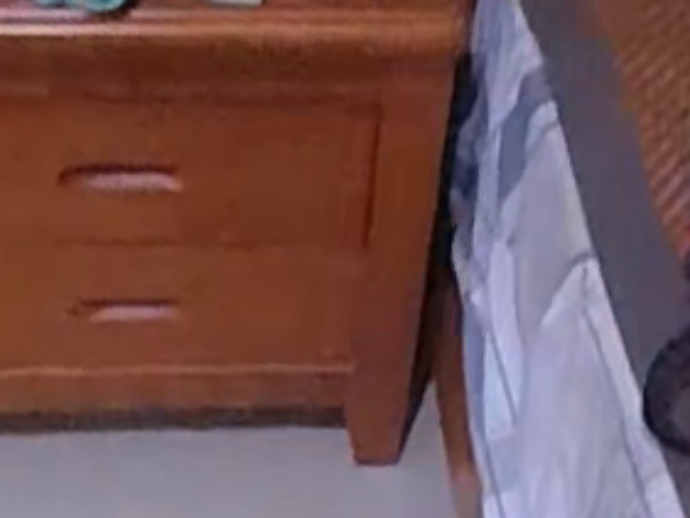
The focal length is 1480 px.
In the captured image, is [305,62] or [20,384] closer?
[305,62]

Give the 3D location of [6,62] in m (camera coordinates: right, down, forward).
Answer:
(-0.247, -0.143, 1.065)

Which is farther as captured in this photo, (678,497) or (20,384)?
(20,384)

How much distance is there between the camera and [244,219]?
1158 millimetres

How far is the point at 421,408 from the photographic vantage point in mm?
1300

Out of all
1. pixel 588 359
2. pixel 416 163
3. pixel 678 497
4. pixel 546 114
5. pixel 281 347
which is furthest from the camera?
pixel 281 347

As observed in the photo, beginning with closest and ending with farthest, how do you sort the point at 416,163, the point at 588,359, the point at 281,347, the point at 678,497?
the point at 678,497, the point at 588,359, the point at 416,163, the point at 281,347

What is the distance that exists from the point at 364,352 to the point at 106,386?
0.22 m

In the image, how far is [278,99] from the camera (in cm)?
107.6

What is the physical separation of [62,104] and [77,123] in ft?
0.07

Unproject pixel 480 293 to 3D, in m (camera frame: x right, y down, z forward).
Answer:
(0.099, 0.025, 1.098)

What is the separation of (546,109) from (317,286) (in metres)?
0.29

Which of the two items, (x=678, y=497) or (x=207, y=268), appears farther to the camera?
(x=207, y=268)

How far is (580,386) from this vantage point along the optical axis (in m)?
0.90

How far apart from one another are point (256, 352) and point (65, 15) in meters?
0.35

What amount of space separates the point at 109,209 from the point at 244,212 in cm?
10.8

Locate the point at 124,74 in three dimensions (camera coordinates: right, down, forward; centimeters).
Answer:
(-16.2, -13.5, 107.4)

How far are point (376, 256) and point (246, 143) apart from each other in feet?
0.54

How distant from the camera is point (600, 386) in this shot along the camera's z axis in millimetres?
854

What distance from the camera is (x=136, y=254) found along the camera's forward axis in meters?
1.19

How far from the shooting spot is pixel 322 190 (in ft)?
3.75

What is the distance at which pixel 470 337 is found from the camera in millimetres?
1113

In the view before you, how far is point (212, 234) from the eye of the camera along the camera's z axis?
3.843 ft
